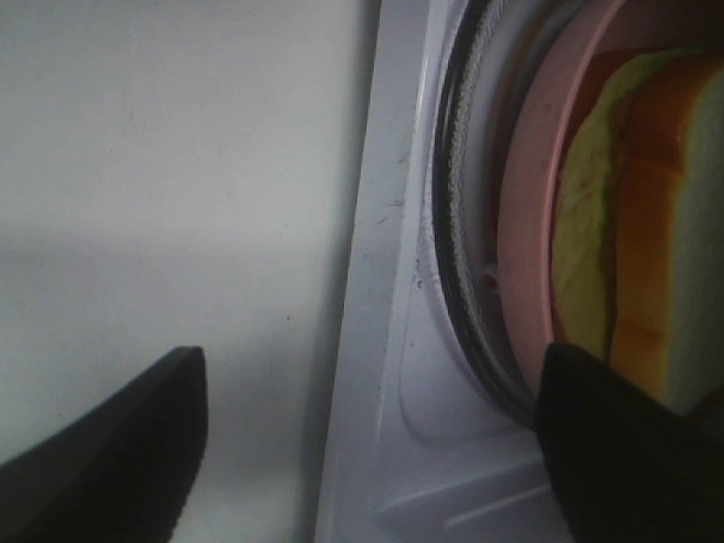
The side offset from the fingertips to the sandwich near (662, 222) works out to 10.0 centimetres right.
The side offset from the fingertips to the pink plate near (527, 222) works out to 5.0 centimetres right.
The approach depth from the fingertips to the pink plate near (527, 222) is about 7.6 centimetres.
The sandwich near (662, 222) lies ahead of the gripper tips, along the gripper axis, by 8.9 centimetres.
